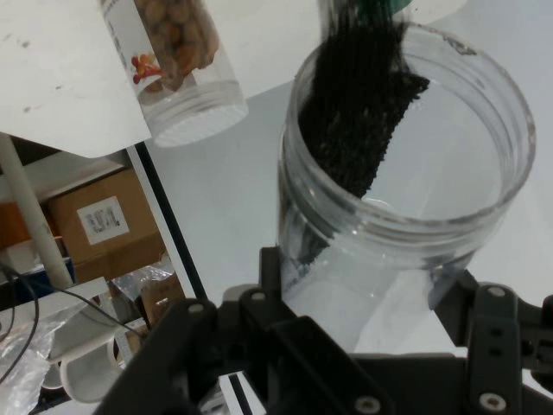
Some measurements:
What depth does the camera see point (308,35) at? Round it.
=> 24 in
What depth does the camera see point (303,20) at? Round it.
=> 23 in
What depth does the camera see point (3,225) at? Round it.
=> 46 in
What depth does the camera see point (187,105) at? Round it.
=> 12 in
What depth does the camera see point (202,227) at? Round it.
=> 44 in
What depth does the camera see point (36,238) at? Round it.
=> 43 in
